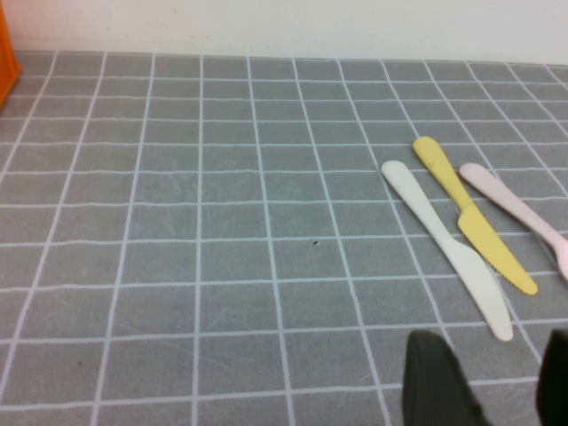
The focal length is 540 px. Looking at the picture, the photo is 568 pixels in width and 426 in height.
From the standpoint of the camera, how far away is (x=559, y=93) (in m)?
0.56

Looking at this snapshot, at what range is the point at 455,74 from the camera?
56.8 cm

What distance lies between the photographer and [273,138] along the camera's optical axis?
1.486 feet

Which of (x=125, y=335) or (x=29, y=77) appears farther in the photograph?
(x=29, y=77)

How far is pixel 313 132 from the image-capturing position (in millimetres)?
465

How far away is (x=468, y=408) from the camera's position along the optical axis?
0.281 ft

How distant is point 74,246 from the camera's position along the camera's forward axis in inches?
13.52

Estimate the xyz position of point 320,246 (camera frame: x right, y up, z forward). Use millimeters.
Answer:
(26, -14, 361)

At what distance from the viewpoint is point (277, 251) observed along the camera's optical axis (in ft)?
1.16

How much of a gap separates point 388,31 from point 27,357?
45.2 cm

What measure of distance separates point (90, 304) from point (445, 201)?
0.850ft

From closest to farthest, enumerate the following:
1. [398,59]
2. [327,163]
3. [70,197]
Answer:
[70,197] → [327,163] → [398,59]

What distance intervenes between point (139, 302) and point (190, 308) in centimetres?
3.0

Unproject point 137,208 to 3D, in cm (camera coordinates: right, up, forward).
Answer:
(-10.1, 1.2, 37.5)

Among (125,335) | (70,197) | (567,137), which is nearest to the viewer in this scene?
(125,335)

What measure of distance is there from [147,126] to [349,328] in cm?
25.0

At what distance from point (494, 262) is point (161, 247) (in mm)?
220

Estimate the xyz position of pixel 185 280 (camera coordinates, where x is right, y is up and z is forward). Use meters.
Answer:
(-0.059, -0.034, 0.330)

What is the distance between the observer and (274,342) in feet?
0.99

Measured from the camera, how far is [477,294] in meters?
0.34

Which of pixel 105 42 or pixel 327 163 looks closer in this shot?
pixel 327 163

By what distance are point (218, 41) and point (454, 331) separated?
14.79 inches

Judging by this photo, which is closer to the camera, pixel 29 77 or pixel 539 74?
pixel 29 77
